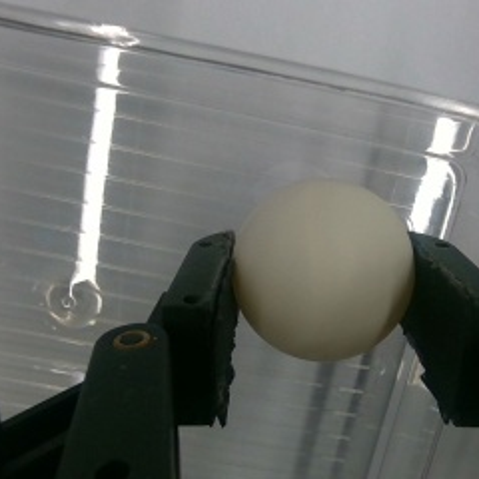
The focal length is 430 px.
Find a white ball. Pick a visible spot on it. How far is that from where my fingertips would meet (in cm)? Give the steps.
Where the fingertips would meet: pixel (318, 268), depth ≈ 11.4 cm
White ball: pixel (324, 256), depth ≈ 7.6 cm
Forward = object depth - fingertip depth = 7.6 - 11.4 = -3.8 cm
Right of the fingertips ≈ -0.2 cm
Down from the fingertips ≈ -0.5 cm
Total distance = sqrt(forward^2 + right^2 + down^2) = sqrt((-3.8)^2 + (-0.2)^2 + (-0.5)^2) = 3.8 cm
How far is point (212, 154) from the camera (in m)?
0.151
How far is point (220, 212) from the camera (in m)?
0.155
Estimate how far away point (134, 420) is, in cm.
5.0
